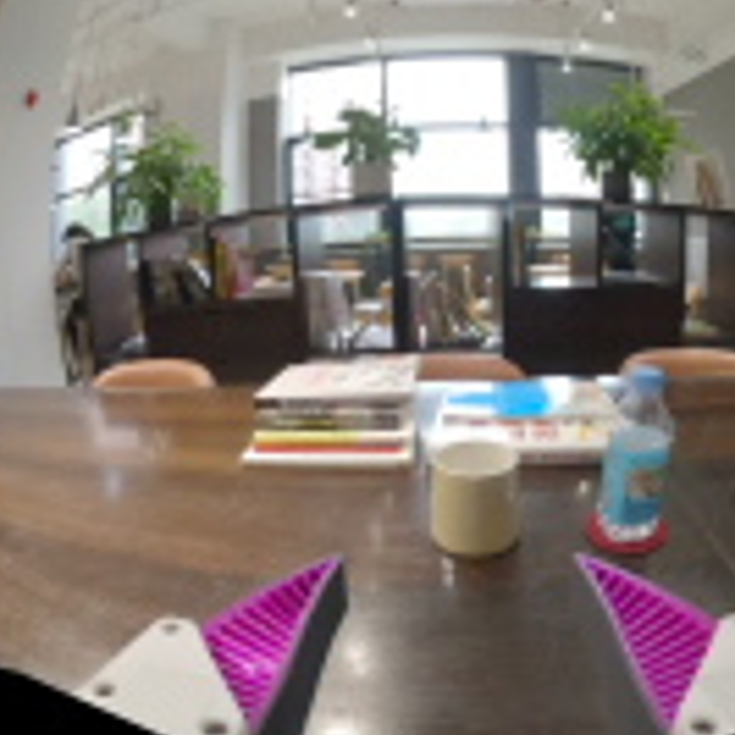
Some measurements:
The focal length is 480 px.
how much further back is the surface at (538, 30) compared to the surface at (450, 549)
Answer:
approx. 4.24 metres
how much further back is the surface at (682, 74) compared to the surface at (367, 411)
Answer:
approx. 3.46 metres
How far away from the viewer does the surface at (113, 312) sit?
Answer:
approx. 2.23 metres
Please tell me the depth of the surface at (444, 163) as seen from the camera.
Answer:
approx. 5.99 metres
